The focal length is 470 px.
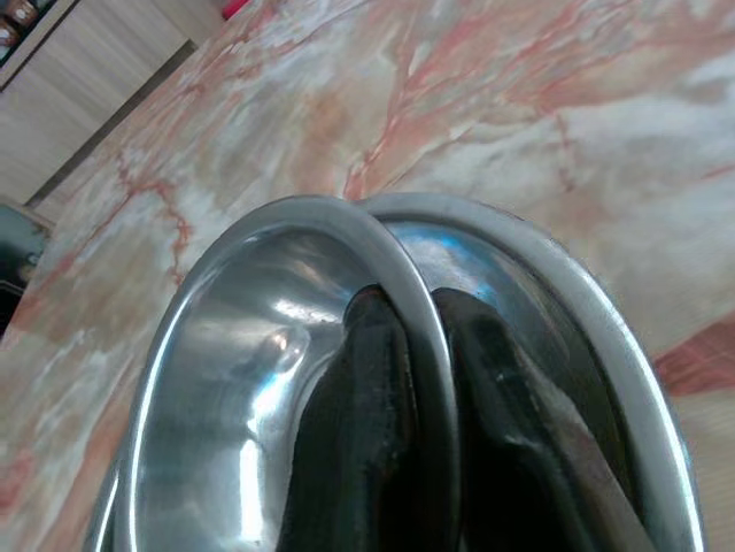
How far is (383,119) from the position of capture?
26.5 cm

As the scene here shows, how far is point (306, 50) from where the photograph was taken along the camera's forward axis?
407 millimetres

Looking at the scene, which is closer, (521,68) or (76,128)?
(521,68)

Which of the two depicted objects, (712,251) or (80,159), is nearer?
(712,251)

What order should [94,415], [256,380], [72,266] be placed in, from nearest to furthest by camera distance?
1. [256,380]
2. [94,415]
3. [72,266]

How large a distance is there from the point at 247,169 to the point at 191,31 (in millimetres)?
633

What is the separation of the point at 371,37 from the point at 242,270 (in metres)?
0.27

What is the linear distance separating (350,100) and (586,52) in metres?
0.15

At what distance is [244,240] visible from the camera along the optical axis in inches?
4.94

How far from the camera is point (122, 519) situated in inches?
5.10

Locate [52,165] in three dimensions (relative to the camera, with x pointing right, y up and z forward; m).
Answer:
(-0.647, 0.225, 0.954)

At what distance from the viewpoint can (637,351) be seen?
0.297 feet

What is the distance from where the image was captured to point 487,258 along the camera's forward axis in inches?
4.81

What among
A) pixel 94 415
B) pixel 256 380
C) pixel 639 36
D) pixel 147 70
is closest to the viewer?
pixel 256 380

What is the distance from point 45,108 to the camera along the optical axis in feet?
2.86

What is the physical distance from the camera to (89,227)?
0.54m

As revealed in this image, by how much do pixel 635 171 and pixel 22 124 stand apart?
107.7cm

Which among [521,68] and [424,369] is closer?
[424,369]

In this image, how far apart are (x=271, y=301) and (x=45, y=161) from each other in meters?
1.05

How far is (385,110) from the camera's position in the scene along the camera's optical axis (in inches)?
10.53

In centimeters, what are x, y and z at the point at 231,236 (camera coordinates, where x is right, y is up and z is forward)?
(-3.7, 1.0, 12.8)

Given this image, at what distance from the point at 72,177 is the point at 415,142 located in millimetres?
996

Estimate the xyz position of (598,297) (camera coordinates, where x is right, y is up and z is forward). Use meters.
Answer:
(0.051, -0.005, 0.101)
